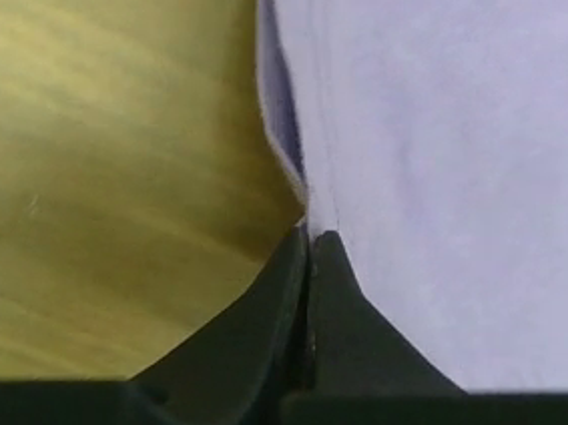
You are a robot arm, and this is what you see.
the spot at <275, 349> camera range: 9 cm
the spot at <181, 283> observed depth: 21 cm
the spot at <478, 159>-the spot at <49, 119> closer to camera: the spot at <49, 119>
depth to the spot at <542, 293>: 24 cm
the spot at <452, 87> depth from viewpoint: 22 cm
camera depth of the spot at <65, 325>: 20 cm
